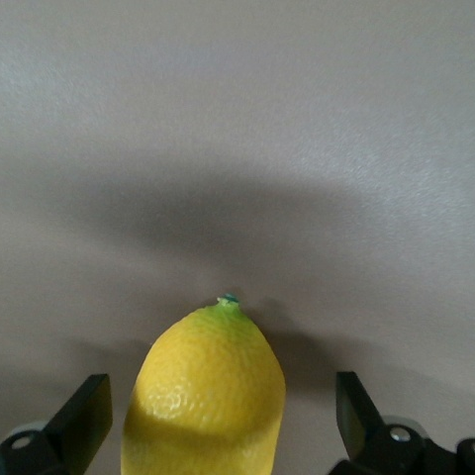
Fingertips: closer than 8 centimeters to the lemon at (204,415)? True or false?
True
